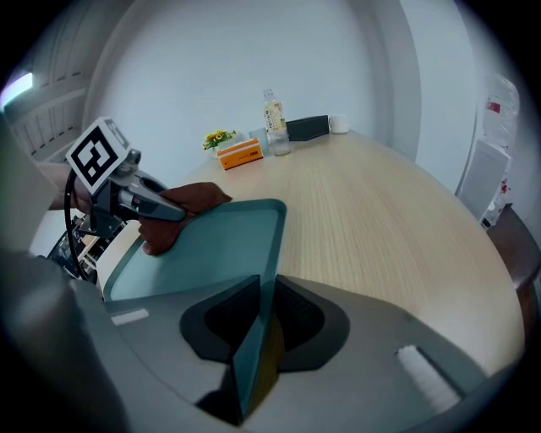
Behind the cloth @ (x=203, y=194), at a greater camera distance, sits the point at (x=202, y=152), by 28.2 inches.
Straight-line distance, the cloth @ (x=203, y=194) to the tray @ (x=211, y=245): 3.7 inches.
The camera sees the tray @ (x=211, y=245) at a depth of 6.6 inches.
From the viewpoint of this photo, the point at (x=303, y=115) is 25.4 inches away.
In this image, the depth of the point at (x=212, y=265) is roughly 5.7 inches.
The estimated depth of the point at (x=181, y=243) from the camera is 7.4 inches.
